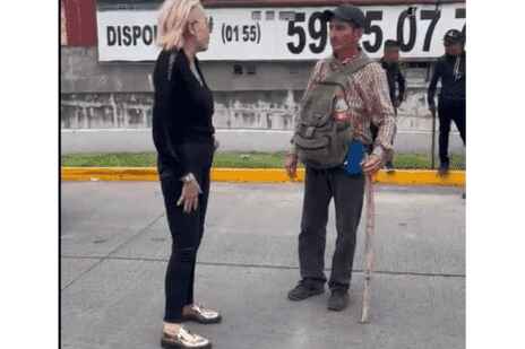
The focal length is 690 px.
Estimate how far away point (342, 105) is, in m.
4.254
